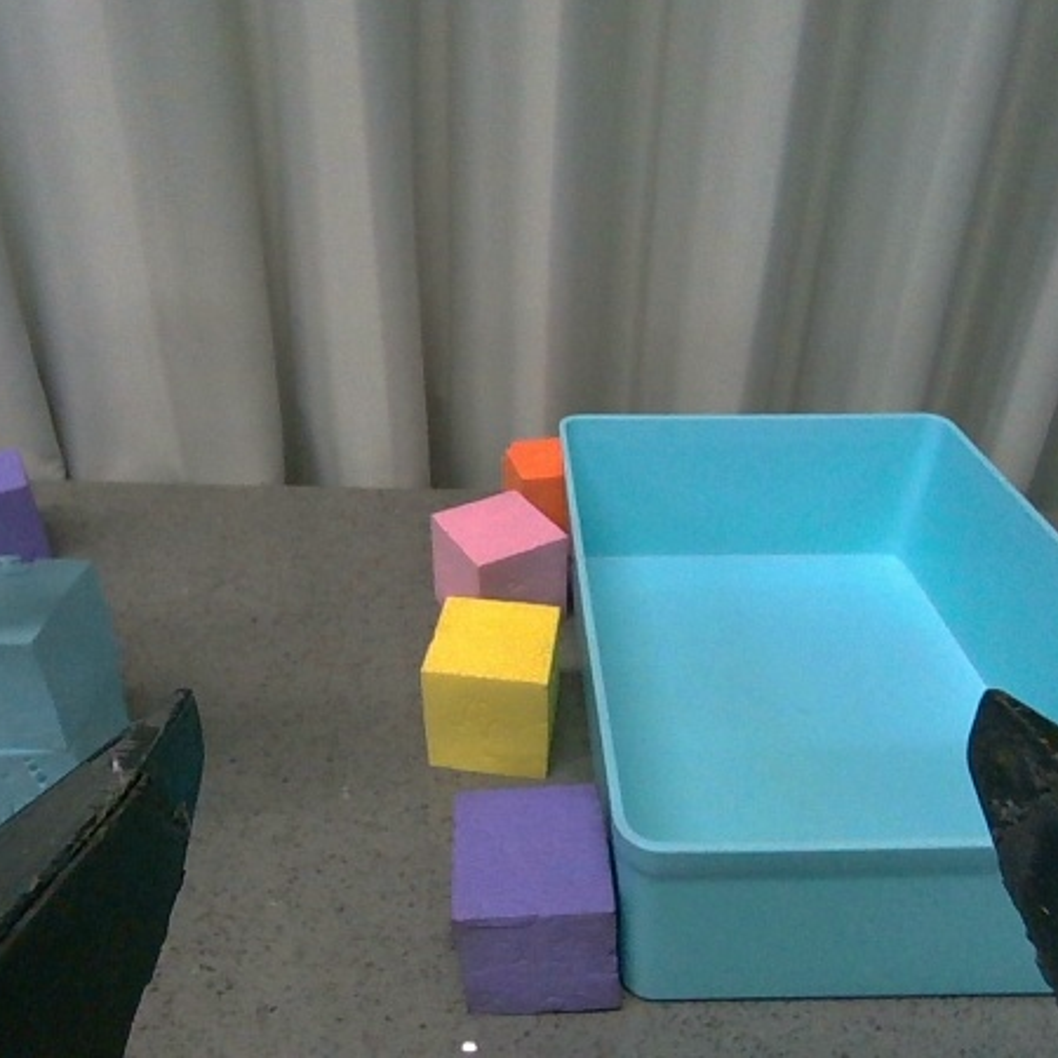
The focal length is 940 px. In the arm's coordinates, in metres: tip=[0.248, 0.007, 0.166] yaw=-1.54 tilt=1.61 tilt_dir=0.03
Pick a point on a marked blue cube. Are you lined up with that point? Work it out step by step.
Marked blue cube: pixel (5, 652)
Spot straight below the gripper: below the picture
Gap right in the picture ≈ -0.206 m
Gap up in the picture ≈ 0.222 m
Picture right, in the arm's axes = (cos(yaw), sin(yaw)) = (cos(-1.54), sin(-1.54)) = (0.031, -1.000)
Picture up, in the arm's axes = (-sin(yaw), cos(yaw)) = (1.000, 0.031)
Move = gap right × picture right + gap up × picture up = -0.206 × (0.031, -1.000) + 0.222 × (1.000, 0.031) = (0.216, 0.213) m
Goal = tip + move = (0.248, 0.007) + (0.216, 0.213) = (0.464, 0.220) m
Distance to move = √(0.216² + 0.213²) = 0.303 m
Lined up (within 0.02 m)? 0.303 ≥ 0.02, so no
